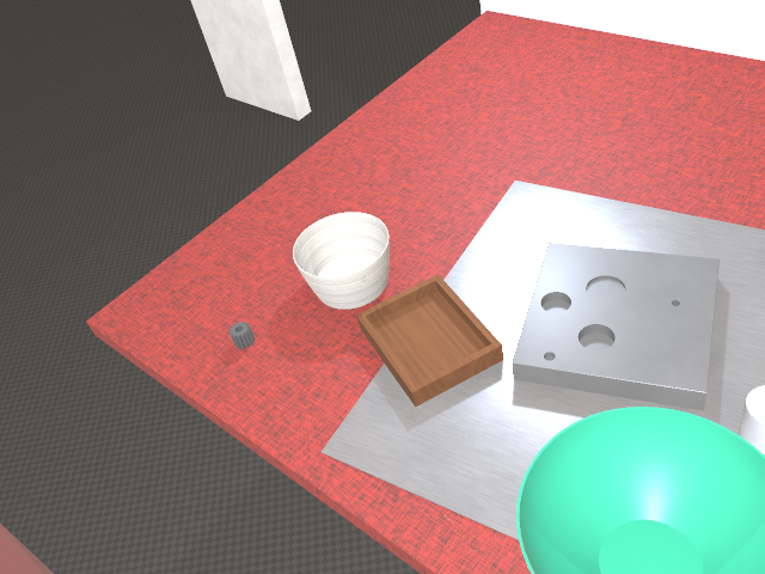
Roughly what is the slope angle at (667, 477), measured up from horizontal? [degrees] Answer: 45 deg
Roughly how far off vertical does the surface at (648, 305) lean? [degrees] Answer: 90 deg
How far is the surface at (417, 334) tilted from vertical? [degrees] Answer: 90 deg
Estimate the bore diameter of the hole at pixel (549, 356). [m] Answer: 0.010 m
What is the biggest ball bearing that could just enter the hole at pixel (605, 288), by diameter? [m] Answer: 0.037 m
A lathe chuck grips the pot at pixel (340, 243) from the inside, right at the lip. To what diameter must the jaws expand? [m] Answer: 0.103 m
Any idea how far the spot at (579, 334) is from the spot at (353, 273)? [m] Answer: 0.232 m
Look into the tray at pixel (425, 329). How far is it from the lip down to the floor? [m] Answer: 0.015 m
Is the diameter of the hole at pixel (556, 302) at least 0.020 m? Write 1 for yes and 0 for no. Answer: 1
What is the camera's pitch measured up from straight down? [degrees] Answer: 47 deg
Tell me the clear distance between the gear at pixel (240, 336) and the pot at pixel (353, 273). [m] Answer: 0.076 m
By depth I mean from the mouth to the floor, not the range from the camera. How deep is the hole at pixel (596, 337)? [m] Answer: 0.012 m
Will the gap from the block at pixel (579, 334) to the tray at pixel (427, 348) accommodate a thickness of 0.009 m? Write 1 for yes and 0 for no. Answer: 1
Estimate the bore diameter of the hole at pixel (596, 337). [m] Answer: 0.033 m
